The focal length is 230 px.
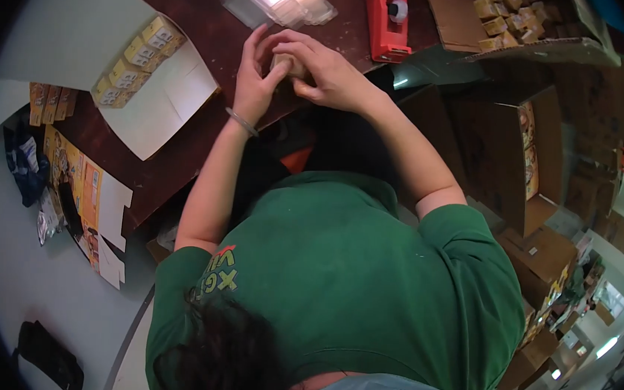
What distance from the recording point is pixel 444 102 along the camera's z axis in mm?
587

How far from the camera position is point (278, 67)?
0.899ft

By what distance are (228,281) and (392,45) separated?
1.331 ft

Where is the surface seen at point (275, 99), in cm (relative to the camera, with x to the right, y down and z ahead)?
(-7.0, -18.0, 40.0)

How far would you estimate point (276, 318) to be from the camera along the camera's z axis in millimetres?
177

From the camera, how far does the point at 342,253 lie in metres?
0.223

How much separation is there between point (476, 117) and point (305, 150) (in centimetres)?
54.5

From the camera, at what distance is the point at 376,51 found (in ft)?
1.099

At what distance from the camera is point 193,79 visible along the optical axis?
34.4cm

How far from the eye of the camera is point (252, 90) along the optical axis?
285mm

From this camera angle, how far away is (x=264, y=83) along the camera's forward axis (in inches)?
10.97

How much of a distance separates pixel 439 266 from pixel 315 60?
0.907ft

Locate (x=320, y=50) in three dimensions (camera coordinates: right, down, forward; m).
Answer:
(0.009, -0.189, 0.257)

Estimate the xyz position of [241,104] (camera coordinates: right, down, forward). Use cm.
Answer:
(-10.1, -12.7, 29.4)

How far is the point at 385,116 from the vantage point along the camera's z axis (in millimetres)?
292
